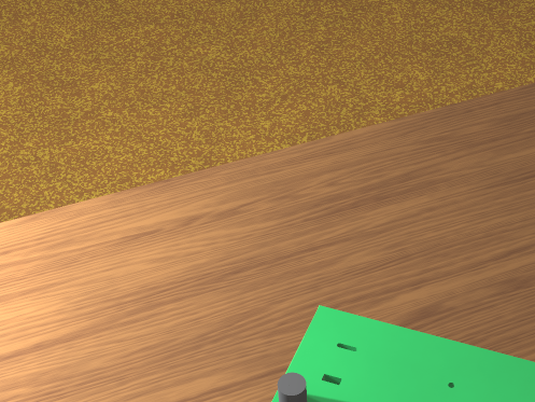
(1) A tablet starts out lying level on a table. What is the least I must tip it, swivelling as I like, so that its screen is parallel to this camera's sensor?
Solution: 48 deg
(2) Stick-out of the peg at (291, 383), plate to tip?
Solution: 1 inch
